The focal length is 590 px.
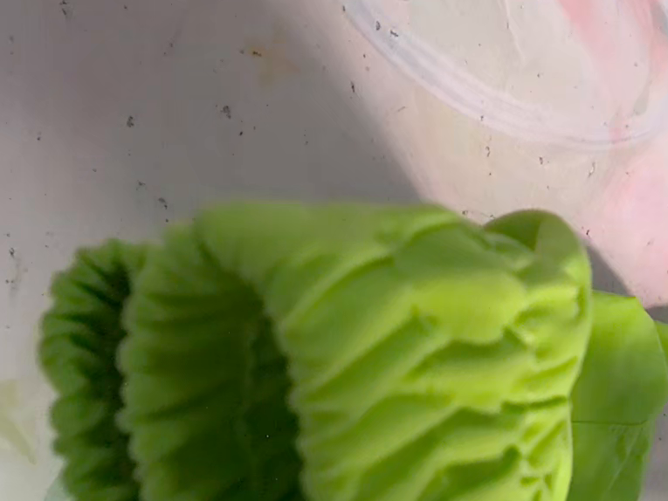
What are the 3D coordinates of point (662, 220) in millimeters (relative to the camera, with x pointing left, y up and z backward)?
(-239, 18, -414)

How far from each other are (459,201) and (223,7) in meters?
0.141

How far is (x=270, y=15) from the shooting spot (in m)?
0.264

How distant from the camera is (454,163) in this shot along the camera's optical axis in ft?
1.032

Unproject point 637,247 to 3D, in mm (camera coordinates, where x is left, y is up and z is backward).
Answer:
(-215, 0, -401)

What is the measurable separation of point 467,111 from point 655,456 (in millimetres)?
313

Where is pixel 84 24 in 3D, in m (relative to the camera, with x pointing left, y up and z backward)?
(0.085, 0.070, -0.231)

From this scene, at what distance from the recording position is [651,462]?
0.429 metres

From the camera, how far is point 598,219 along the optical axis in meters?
0.377

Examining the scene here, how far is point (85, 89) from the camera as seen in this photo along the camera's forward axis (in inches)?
9.11

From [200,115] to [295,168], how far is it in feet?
0.144

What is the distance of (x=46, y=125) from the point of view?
0.739 feet

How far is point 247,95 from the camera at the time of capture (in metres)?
0.260

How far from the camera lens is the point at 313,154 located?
27.5 cm

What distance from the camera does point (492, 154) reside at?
1.075ft
